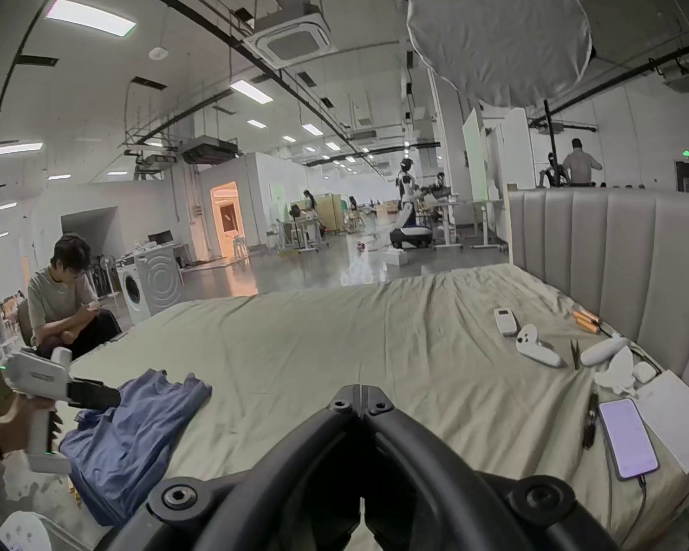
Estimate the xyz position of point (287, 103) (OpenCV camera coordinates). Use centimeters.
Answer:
(-171.6, -490.3, 643.9)

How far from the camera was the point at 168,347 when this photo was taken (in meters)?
0.827

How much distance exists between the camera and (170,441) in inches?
14.91

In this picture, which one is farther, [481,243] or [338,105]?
[338,105]

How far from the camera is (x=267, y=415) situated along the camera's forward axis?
1.525 ft

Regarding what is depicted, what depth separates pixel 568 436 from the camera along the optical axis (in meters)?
0.249

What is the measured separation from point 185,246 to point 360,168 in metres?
5.522

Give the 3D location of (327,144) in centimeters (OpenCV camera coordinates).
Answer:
(-55.6, -385.0, 716.2)

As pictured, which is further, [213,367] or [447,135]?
[447,135]

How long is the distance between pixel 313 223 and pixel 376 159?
2.531 metres

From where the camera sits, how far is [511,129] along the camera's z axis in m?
2.337

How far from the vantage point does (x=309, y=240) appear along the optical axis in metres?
6.700

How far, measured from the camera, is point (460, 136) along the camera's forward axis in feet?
16.346

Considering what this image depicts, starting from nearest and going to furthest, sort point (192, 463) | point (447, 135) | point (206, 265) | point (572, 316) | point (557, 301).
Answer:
point (192, 463) < point (572, 316) < point (557, 301) < point (447, 135) < point (206, 265)

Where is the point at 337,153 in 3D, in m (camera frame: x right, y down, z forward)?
(-0.234, -3.572, 7.205)

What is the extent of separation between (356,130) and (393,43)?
2916 millimetres

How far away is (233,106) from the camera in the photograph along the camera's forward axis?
625.9 centimetres

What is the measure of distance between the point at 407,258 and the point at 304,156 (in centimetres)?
546.0

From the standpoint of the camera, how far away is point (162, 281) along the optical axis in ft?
8.302

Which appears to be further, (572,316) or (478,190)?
(478,190)

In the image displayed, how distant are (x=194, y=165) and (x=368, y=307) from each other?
843.3 centimetres

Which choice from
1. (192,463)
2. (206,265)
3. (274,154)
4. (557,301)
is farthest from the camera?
(274,154)

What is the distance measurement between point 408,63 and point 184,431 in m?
7.836
